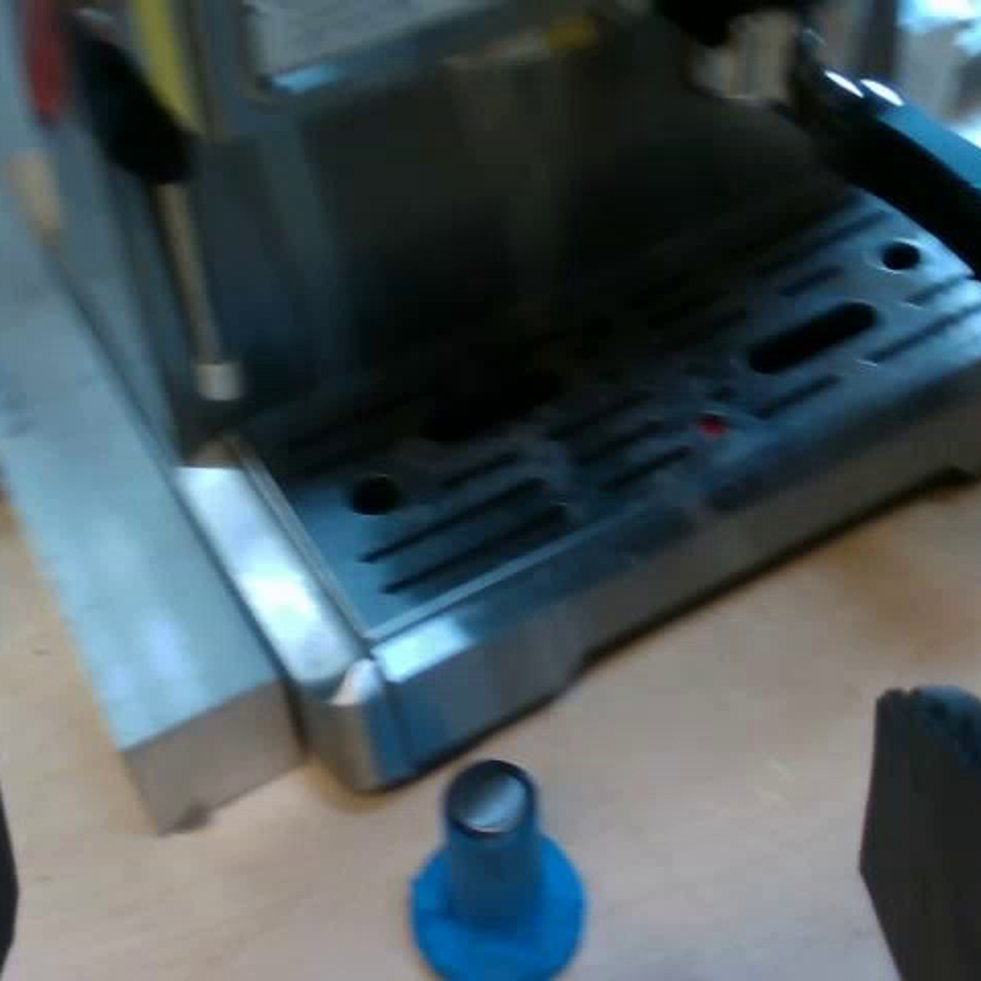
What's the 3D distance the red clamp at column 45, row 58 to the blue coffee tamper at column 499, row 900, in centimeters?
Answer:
27.9
